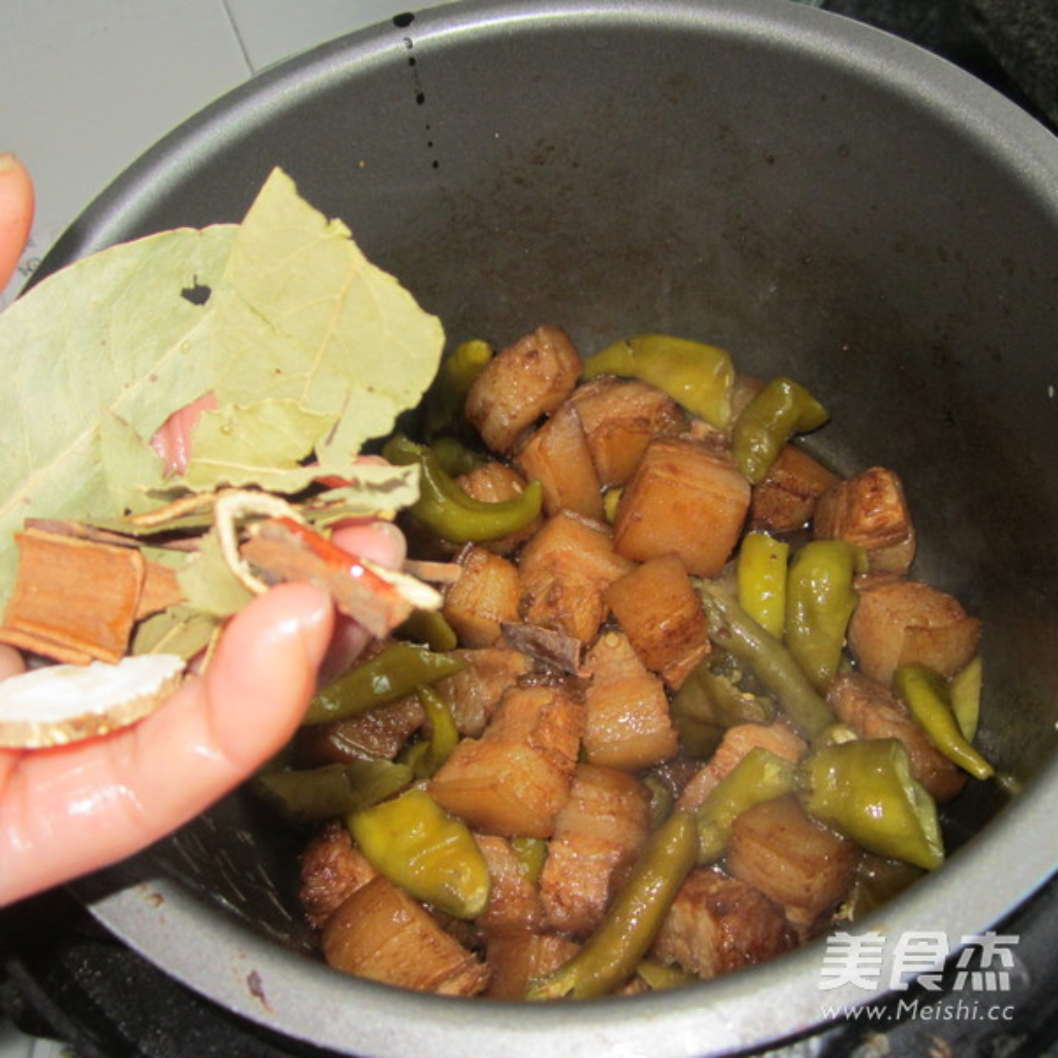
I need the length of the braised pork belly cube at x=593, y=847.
~1.7 inches
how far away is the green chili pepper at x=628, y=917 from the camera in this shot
~15.4 inches
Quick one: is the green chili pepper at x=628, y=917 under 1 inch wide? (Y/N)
Y
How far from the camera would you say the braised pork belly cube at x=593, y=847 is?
~16.0 inches
